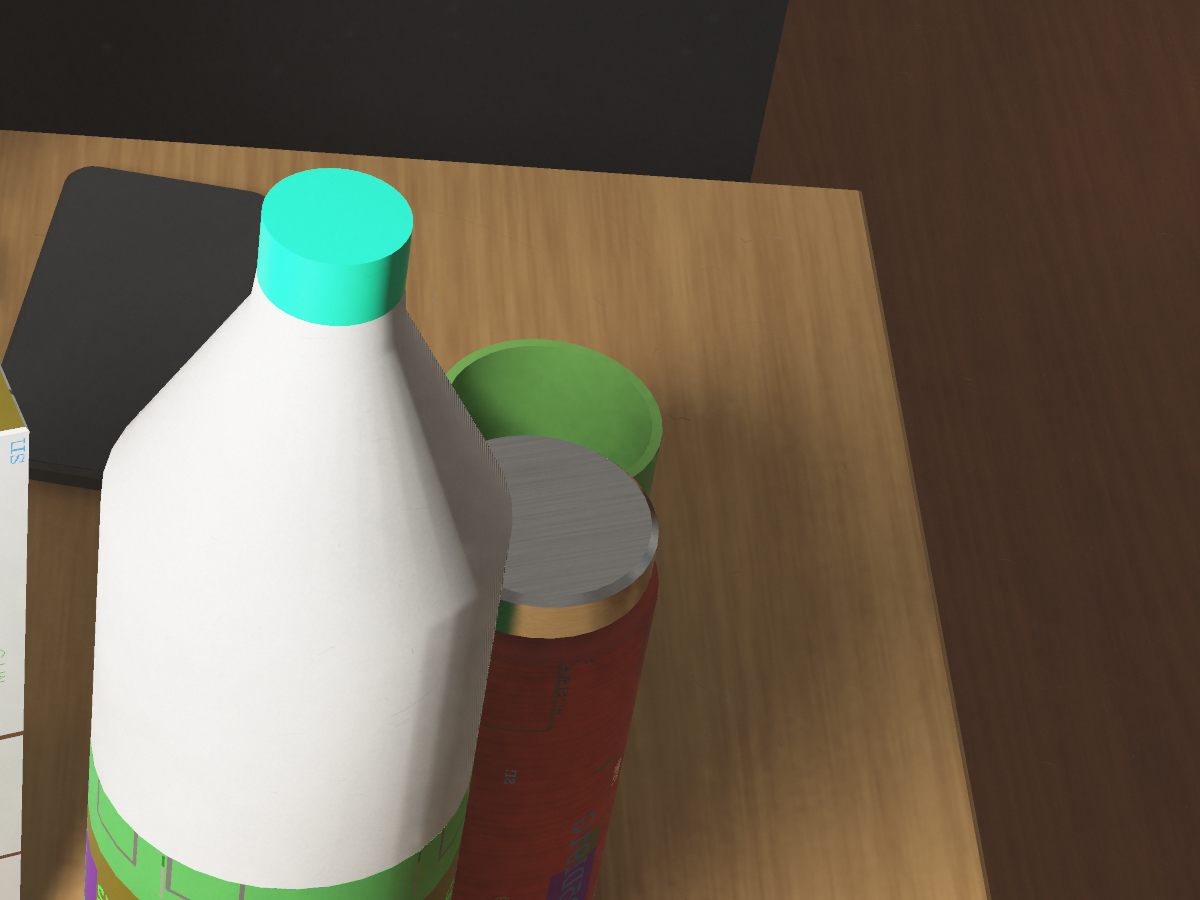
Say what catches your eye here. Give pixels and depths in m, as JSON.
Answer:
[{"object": "bottle", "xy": [296, 588], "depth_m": 0.656}]

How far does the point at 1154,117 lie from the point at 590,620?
1.68m

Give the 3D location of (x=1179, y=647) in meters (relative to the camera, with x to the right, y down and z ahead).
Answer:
(0.357, 0.122, 1.992)

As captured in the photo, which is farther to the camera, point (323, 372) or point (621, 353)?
point (621, 353)

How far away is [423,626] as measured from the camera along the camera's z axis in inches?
26.31

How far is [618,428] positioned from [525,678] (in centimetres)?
16.0

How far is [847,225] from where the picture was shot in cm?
116.2

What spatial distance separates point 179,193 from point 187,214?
11mm

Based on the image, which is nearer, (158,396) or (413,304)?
(158,396)

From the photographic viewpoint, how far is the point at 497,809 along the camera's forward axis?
2.750 feet

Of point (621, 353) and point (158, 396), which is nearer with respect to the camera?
point (158, 396)

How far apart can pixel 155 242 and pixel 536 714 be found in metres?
0.34

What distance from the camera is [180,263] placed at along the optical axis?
3.561 feet

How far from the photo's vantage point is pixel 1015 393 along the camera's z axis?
2146 millimetres

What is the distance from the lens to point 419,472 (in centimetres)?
66.1

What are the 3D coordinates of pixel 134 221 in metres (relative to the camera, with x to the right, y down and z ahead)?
(-0.158, -0.078, 1.098)

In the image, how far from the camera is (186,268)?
108.4cm

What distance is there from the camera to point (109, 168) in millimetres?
1117
